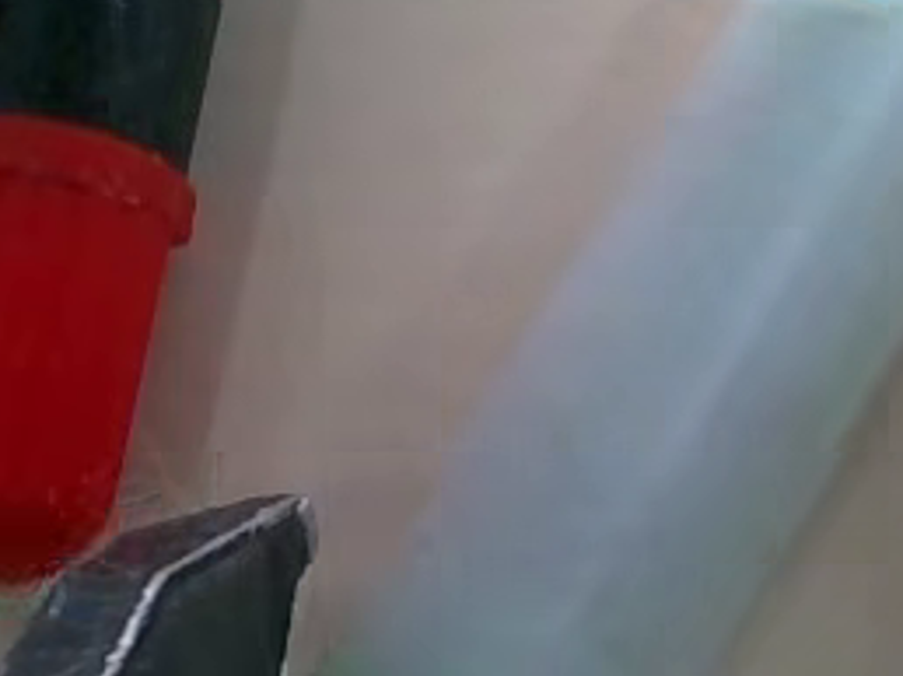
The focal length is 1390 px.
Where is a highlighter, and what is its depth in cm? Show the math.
Pixel: (701, 502)
Edges: (439, 491), (730, 660)
Size in the image = sqrt((730 - 439)**2 + (660 - 491)**2) = 337 px
True size ~ 2.6 cm
Depth = focal length * true size / size in the image = 1390 * 2.6 / 337 = 10.7 cm
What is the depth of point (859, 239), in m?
0.106
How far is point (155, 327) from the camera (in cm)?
10.8
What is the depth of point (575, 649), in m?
0.100
